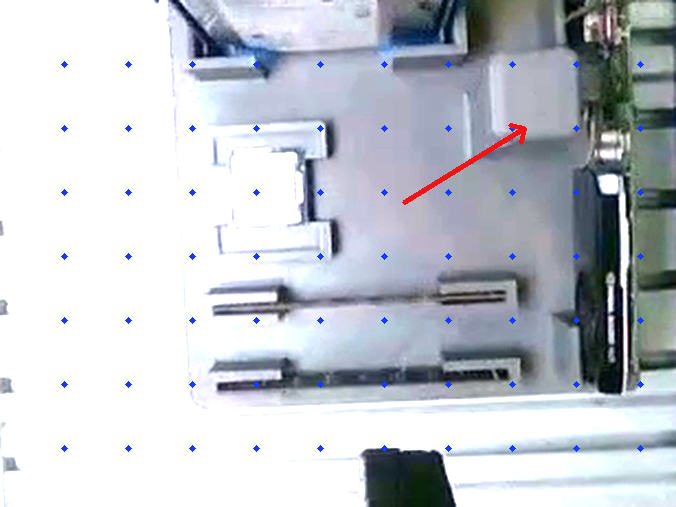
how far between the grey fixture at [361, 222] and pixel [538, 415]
12.8 cm
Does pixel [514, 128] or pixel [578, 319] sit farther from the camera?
Pixel [578, 319]
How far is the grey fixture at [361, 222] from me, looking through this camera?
41.7 cm
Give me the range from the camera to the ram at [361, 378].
41.9 cm
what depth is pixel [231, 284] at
41.9 cm
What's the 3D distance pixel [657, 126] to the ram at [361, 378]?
18.9 cm
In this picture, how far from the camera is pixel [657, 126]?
41.8 cm
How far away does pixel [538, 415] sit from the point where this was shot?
42.6 cm
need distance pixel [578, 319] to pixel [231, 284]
16.2 cm
